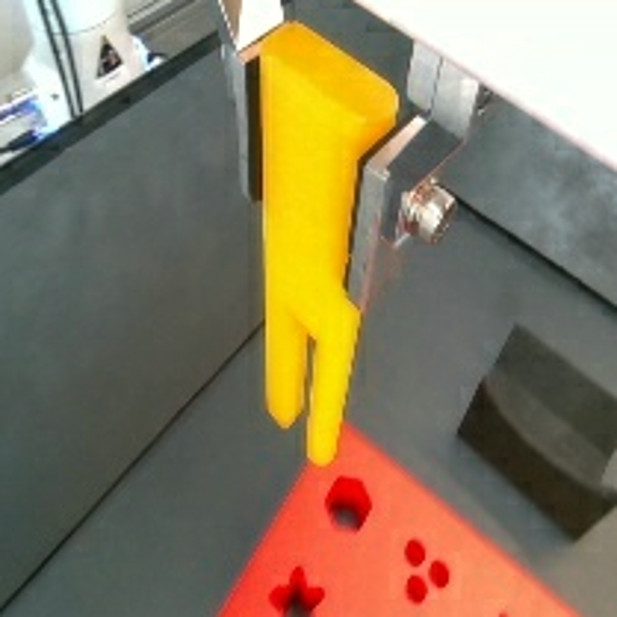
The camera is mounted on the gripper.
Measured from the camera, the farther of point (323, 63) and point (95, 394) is point (95, 394).
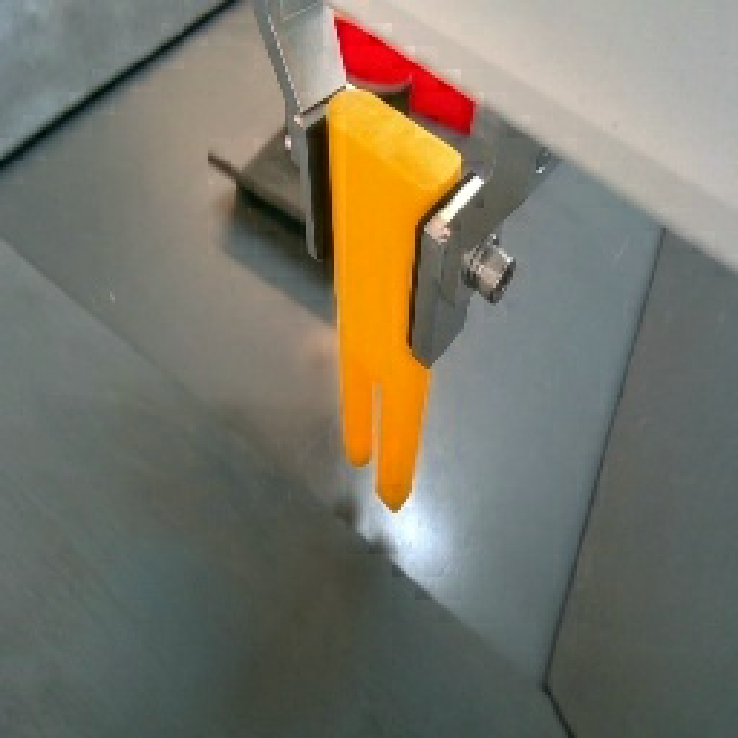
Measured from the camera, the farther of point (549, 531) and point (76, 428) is point (549, 531).
